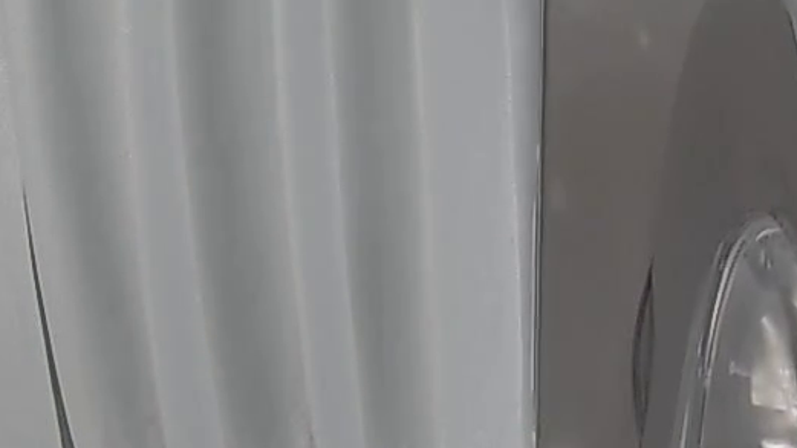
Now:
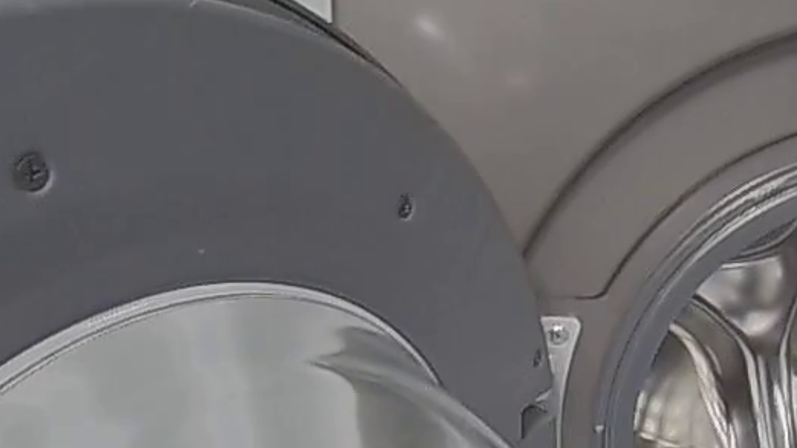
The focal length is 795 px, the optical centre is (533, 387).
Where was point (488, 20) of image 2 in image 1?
[663, 35]
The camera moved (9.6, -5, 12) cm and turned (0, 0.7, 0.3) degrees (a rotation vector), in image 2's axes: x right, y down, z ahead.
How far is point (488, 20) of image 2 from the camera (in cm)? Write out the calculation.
Match in image 1: (663, 35)
Lens distortion: too large to triangulate
Depth ≈ 35.2 cm
